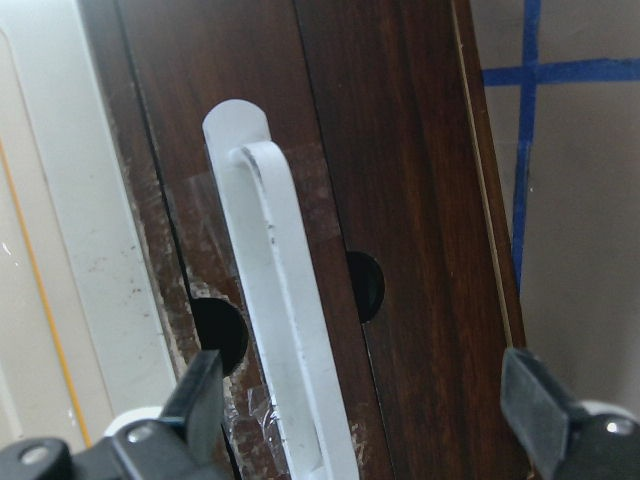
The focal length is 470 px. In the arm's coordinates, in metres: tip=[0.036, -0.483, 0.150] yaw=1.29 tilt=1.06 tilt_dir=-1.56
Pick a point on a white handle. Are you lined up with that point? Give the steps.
White handle: at (254, 180)
Spot straight below the gripper: (632, 241)
Error right in the image ≈ -0.065 m
Error up in the image ≈ 0.044 m
Image right, in the arm's axes = (cos(yaw), sin(yaw)) = (cos(1.29), sin(1.29)) = (0.277, 0.961)
Image up, in the arm's axes = (-sin(yaw), cos(yaw)) = (-0.961, 0.277)
Move = error right * image right + error up * image up = -0.065 * (0.277, 0.961) + 0.044 * (-0.961, 0.277) = (-0.060, -0.050) m
New position = tip + move = (0.036, -0.483) + (-0.060, -0.050) = (-0.024, -0.533) m
Length of the move = sqrt((-0.060)^2 + (-0.050)^2) = 0.078 m
Lined up (within 0.02 m)? 0.078 >= 0.02, so no
